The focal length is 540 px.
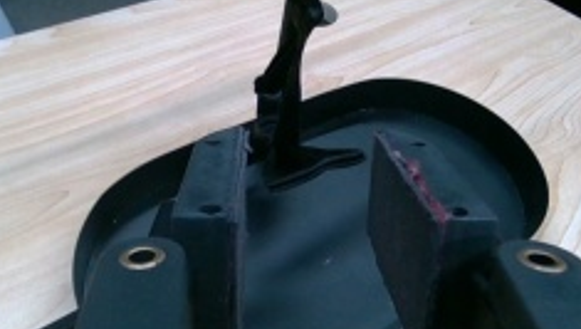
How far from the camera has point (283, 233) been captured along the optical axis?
320mm

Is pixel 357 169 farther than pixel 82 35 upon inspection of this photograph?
No

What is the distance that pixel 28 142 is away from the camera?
1.125 ft

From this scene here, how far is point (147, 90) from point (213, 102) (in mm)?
51

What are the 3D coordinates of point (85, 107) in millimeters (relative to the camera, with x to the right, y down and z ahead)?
(-146, -40, 372)

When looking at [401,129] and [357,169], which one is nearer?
[357,169]

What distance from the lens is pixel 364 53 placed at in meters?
0.467

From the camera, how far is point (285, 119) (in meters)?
0.276

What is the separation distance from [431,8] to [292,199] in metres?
0.299

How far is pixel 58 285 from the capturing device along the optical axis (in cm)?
27.9

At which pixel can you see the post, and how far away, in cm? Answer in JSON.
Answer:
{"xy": [290, 58], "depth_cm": 26.5}

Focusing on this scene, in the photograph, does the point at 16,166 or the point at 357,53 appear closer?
the point at 16,166

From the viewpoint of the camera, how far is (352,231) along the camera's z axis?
1.081ft

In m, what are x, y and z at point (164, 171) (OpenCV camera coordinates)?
(-0.075, 0.004, 0.315)

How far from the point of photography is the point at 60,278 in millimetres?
282

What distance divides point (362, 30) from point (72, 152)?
0.280 metres

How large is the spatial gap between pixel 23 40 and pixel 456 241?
1.403ft

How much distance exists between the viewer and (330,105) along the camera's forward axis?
1.250ft
